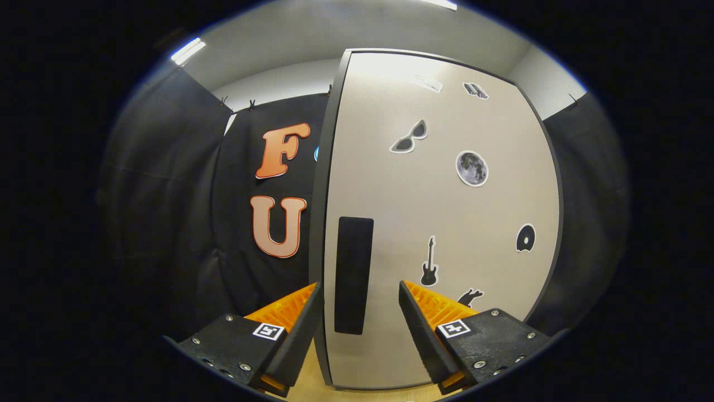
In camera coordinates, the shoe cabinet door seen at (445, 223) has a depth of 0.185 m.
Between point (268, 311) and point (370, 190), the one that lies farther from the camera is point (370, 190).
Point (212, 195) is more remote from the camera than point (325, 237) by 0.557 m.
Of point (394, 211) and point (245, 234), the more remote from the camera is point (245, 234).
